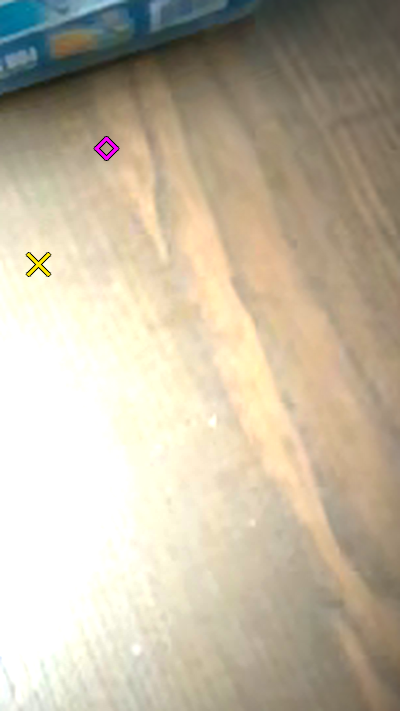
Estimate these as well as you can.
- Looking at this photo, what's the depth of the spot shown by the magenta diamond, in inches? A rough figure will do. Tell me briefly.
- Somewhere near 13 in.
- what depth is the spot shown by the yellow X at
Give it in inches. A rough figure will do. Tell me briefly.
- The camera is 12 in from the spot shown by the yellow X.
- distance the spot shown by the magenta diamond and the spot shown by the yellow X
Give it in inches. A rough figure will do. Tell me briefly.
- 2 in
